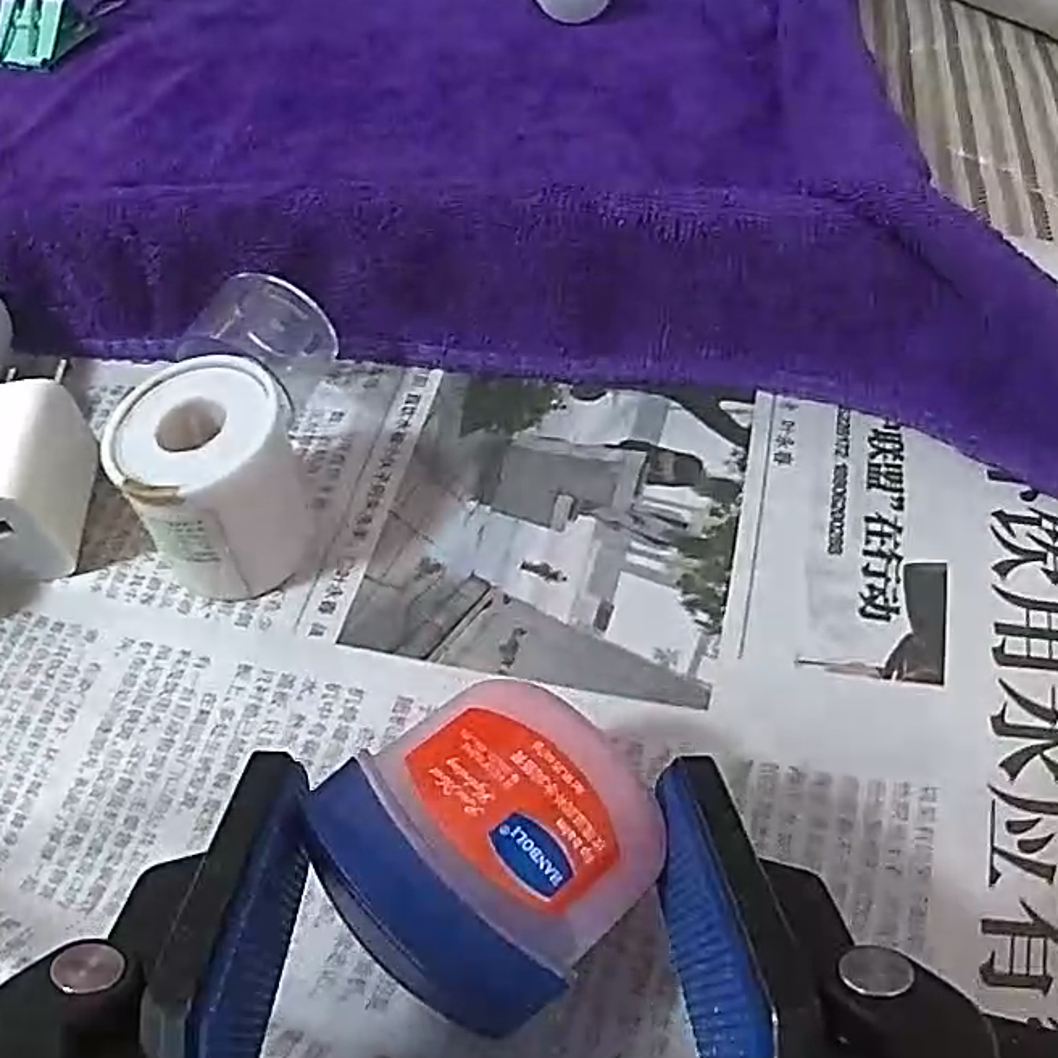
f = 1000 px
Which way the tape roll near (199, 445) moves to reach the small jar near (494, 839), left or right in the image: right.
Camera depth of the tape roll relative to the small jar: farther.
the small jar is the destination; in depth from the camera, the white charger goes closer
